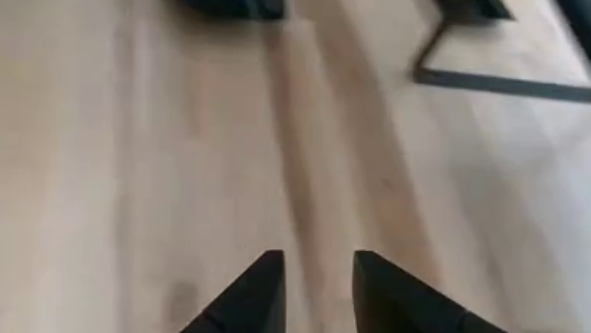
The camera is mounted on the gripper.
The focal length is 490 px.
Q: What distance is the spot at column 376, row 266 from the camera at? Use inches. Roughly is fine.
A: 4 in.
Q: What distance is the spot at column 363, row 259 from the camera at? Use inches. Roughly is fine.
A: 4 in.
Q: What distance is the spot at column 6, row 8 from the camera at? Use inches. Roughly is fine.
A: 12 in.
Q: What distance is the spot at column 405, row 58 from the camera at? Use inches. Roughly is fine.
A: 15 in.
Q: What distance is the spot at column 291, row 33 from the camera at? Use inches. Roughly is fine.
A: 15 in.
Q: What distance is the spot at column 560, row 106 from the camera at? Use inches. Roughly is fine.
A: 16 in.
